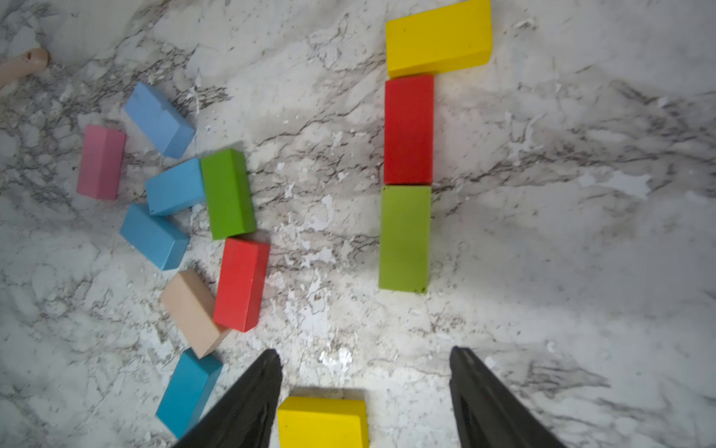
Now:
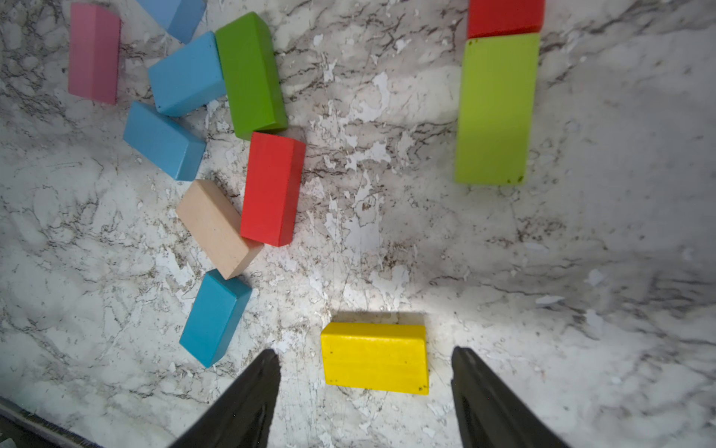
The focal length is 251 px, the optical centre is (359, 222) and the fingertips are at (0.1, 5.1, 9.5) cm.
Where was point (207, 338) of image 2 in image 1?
[181, 410]
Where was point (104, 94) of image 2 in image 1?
[107, 194]
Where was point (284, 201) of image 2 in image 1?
[250, 293]
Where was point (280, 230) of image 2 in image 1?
[246, 317]
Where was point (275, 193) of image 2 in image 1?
[243, 287]
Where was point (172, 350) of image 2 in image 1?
[149, 419]
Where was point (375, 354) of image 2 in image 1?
[321, 429]
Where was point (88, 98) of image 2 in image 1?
[93, 196]
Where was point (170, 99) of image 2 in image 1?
[161, 205]
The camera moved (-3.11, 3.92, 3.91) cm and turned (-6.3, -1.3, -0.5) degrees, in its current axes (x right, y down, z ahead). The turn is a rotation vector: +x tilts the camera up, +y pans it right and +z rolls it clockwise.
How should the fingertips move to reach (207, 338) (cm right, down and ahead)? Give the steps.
In image 1: (181, 410)
Lens distortion: small, but non-square pixels can throw off triangulation
Depth by eye: about 17.3 cm
Right of the camera: about -10.5 cm
Down from the camera: about 7.4 cm
From the fingertips = (right, down, depth) - fingertips = (-10.5, 7.4, 17.3) - (0.1, 5.1, 9.5) = (-10.6, 2.3, 7.8) cm
Between the fingers? no
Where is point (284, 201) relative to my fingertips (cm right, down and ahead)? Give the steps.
In image 1: (250, 293)
Lens distortion: small, but non-square pixels can throw off triangulation
Depth by eye: about 14.7 cm
Right of the camera = (x - centre x) * depth / focal length = (284 - 359) * 14.7 / 251 = -4.4 cm
Down from the camera = (y - centre y) * depth / focal length = (201 - 222) * 14.7 / 251 = -1.2 cm
From the fingertips = (right, down, depth) - fingertips = (-4.4, -1.2, 14.7) - (0.1, 5.1, 9.5) = (-4.5, -6.3, 5.2) cm
Between the fingers? no
